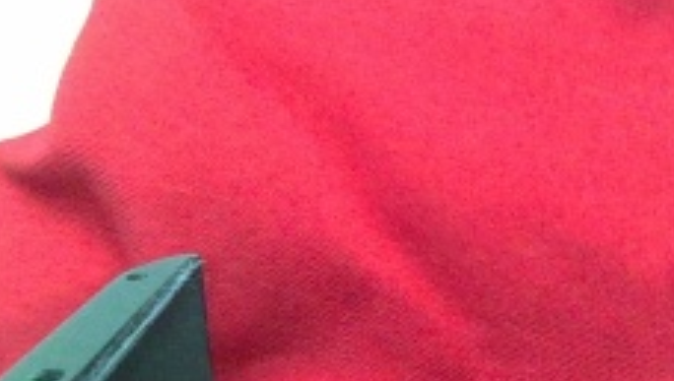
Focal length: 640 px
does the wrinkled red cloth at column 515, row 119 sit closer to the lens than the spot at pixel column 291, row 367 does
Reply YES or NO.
NO
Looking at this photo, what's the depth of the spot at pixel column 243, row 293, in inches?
Looks like 4.1in.
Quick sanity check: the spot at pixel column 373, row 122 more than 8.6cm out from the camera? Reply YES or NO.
YES
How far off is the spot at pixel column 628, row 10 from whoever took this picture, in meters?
Maybe 0.138m.
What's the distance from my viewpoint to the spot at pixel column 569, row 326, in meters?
Looks like 0.096m.
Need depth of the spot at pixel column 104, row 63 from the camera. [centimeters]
About 13.5cm.
